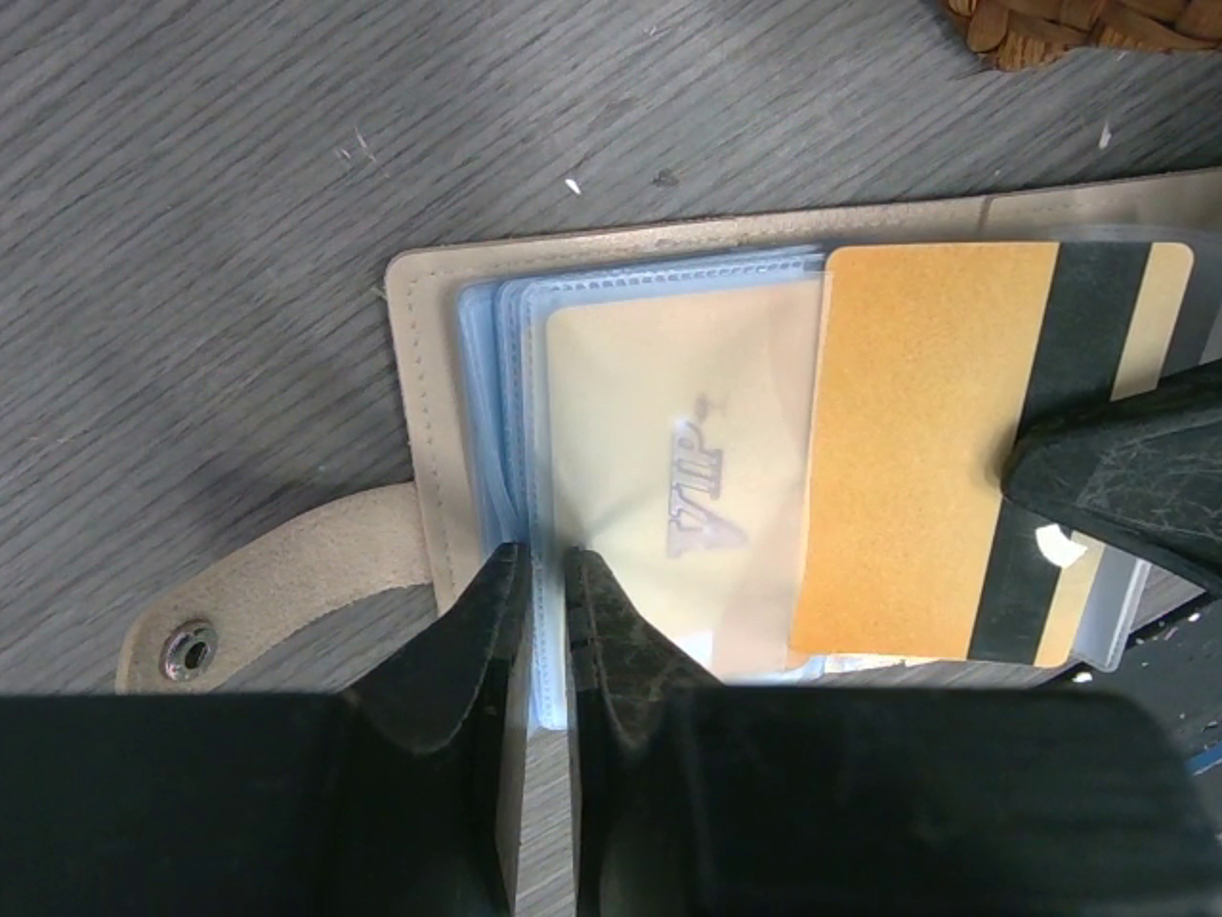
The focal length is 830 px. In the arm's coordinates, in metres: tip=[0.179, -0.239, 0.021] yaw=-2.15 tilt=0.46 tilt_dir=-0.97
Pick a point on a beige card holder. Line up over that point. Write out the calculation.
Beige card holder: pixel (352, 553)
Spot straight below the gripper: (530, 534)
Offset right in the picture ~ -0.033 m
Offset up in the picture ~ 0.003 m
Picture right, in the arm's axes = (cos(yaw), sin(yaw)) = (cos(-2.15), sin(-2.15)) = (-0.547, -0.837)
Picture up, in the arm's axes = (-sin(yaw), cos(yaw)) = (0.837, -0.547)
Move = offset right * picture right + offset up * picture up = -0.033 * (-0.547, -0.837) + 0.003 * (0.837, -0.547) = (0.021, 0.026) m
Goal = tip + move = (0.179, -0.239) + (0.021, 0.026) = (0.200, -0.213) m
Length of the move = sqrt(0.021**2 + 0.026**2) = 0.033 m
Lined up before the move (within 0.02 m)? 0.033 >= 0.02, so no
